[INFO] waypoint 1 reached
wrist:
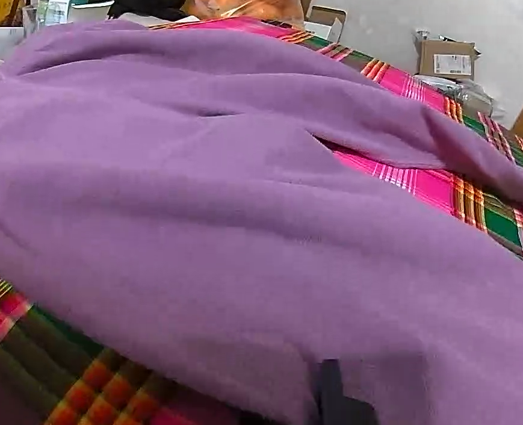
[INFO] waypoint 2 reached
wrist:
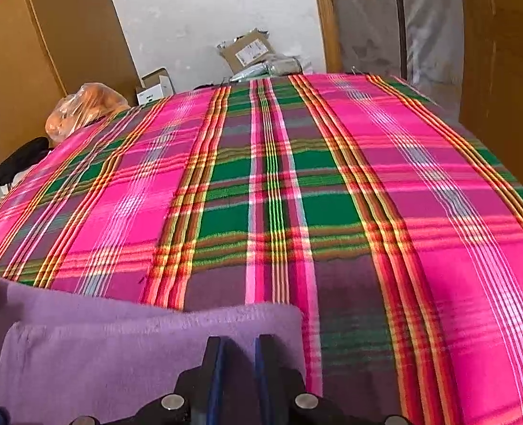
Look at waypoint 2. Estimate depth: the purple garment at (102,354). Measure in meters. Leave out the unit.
0.112

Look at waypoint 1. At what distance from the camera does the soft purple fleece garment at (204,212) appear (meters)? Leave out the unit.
0.147

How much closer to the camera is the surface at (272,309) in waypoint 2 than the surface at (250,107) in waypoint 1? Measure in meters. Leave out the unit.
0.120

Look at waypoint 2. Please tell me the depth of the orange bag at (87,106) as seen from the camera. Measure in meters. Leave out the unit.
0.749

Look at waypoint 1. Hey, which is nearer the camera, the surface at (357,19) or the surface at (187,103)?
surface at (187,103)

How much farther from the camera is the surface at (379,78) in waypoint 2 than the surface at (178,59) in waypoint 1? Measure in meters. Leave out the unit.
0.206

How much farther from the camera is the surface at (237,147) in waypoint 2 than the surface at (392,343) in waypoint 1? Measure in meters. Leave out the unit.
0.183

